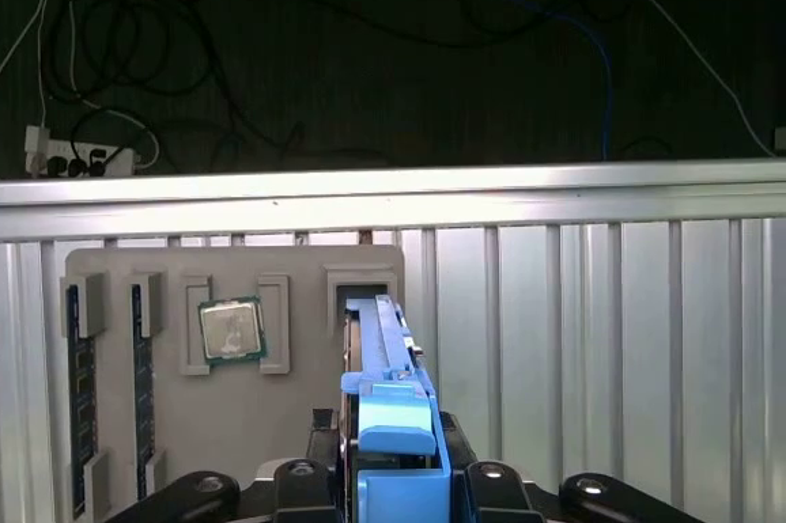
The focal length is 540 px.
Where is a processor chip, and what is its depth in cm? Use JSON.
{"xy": [231, 323], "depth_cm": 31.8}
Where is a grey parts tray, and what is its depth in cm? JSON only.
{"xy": [155, 415], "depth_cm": 33.1}
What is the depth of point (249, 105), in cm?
117.3
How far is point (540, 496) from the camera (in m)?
0.106
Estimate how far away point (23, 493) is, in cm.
33.8
